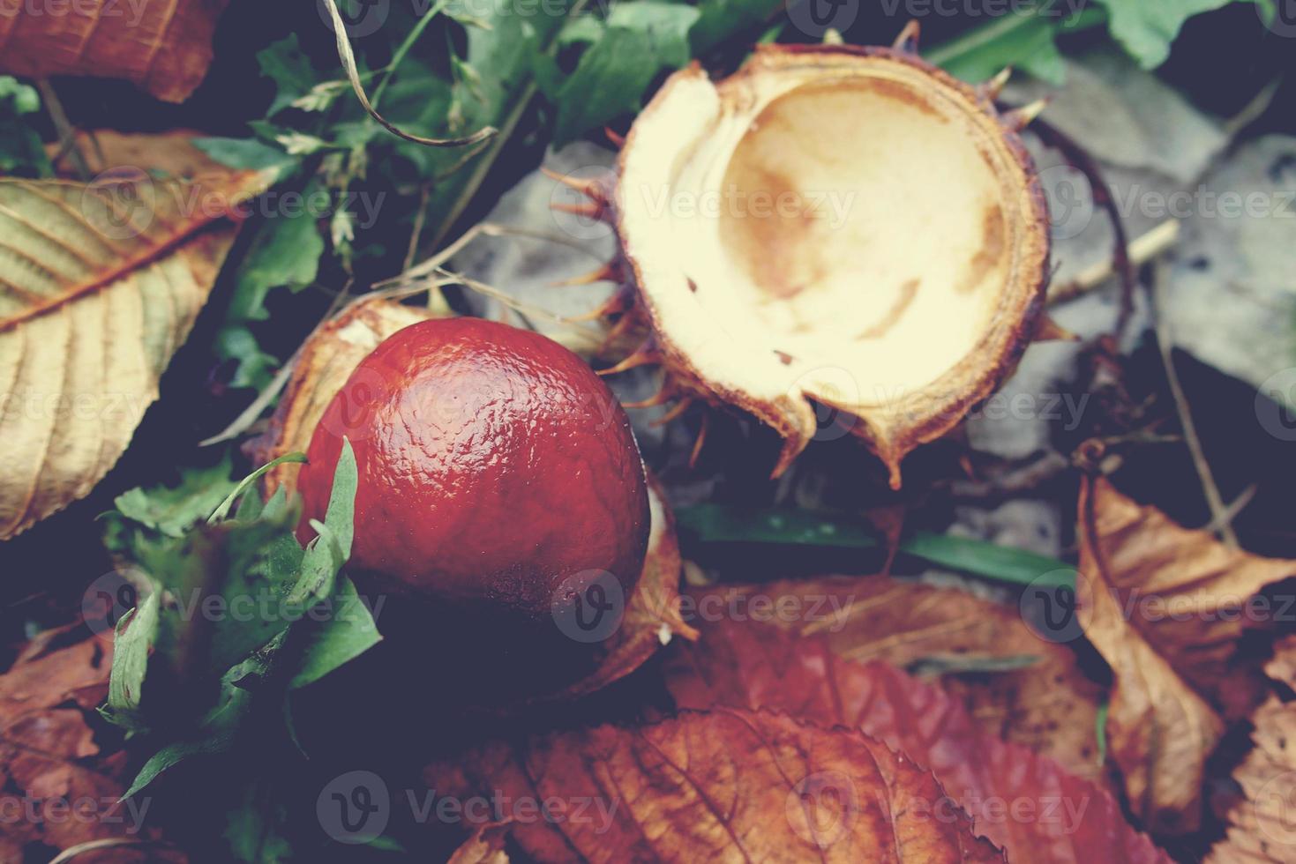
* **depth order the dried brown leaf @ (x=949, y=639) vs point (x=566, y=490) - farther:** the dried brown leaf @ (x=949, y=639)
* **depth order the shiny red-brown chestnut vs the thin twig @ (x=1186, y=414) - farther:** the thin twig
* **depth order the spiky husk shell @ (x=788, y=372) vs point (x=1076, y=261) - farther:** point (x=1076, y=261)
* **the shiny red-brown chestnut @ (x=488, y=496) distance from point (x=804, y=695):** 4 cm
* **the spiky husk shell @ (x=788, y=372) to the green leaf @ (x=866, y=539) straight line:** 3 cm
